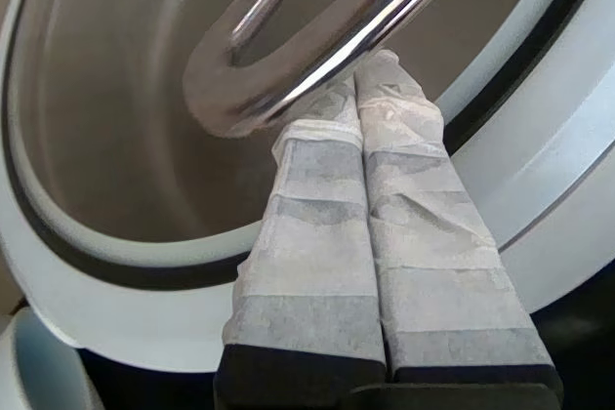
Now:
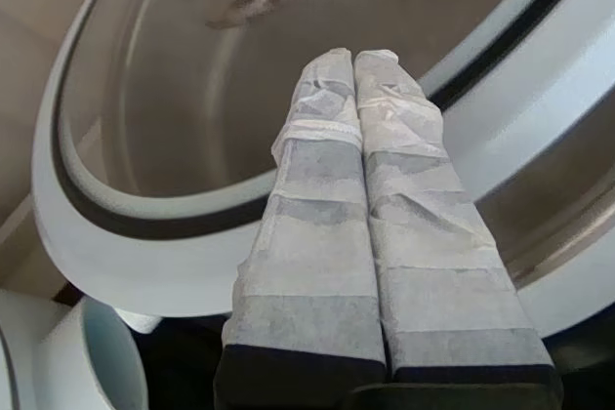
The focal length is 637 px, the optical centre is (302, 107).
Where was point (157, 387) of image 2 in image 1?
[119, 399]
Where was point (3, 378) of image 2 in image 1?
out of view
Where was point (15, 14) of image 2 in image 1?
out of view
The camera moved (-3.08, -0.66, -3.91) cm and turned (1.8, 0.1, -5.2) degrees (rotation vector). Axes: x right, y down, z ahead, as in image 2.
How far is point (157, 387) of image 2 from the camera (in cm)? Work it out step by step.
Match in image 1: (119, 399)
Lens distortion: small
With the camera's turn undone = (119, 399) rotated by (-1.8, -0.1, 5.2) degrees = (88, 405)
Shift in x = 88 - 157 = -69 px
Pixels from centre = 88 - 302 = -214 px
Depth = (focal length * move right - pixels from centre * move ahead) / shift = (637 * (-3.08) - (-214) * (-3.91)) / (-69) = (-1961.96 - 836.74) / (-69) = -2798.7 / (-69) = 40.6 cm
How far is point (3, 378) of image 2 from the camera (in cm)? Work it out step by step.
Match in image 1: out of view, so can't triangulate
Depth by eye ≈ 30.7 cm
